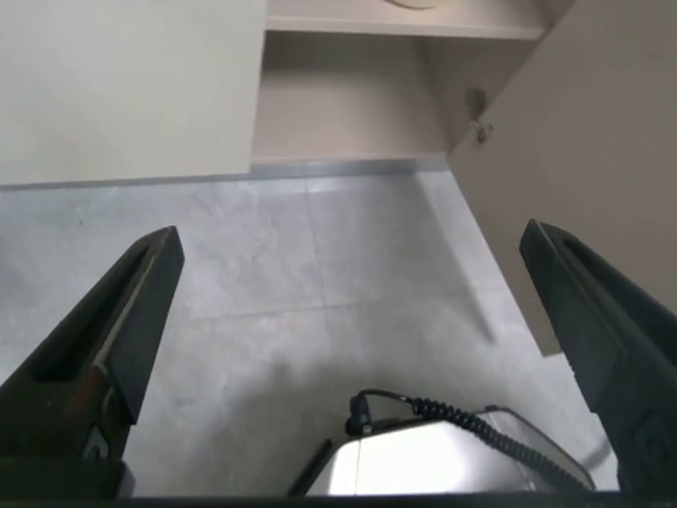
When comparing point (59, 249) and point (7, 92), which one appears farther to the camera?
point (59, 249)

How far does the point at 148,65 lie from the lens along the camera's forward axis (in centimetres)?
49.9

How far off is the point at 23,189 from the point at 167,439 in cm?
48.1

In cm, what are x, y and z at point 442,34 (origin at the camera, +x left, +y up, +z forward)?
(-12.9, 27.4, 58.1)

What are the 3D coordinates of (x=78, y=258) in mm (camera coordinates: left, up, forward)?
(435, -8, 747)

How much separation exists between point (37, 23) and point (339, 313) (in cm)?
60.3

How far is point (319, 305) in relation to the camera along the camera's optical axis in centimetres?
83.6

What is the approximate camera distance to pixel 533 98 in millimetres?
674

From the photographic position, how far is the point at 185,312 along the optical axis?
77.0 cm

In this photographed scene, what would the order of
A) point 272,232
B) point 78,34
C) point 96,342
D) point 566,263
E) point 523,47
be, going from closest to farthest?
point 96,342, point 566,263, point 78,34, point 523,47, point 272,232

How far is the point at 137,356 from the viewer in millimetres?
101

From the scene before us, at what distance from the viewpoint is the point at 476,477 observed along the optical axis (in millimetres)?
561

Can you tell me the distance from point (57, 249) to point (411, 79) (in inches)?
28.01

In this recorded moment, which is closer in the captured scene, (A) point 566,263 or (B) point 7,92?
(A) point 566,263

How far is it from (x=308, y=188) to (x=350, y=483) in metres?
0.559

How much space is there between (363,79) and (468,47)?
194 mm

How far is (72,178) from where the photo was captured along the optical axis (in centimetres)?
66.9

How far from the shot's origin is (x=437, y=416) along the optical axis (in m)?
0.569

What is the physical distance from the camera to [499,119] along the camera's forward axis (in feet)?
2.430

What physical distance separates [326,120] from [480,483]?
24.00 inches

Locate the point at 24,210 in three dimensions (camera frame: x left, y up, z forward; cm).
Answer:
(52.4, 7.2, 74.2)

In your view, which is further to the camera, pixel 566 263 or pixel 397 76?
pixel 397 76

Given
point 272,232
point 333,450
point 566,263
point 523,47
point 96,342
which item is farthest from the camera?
point 272,232
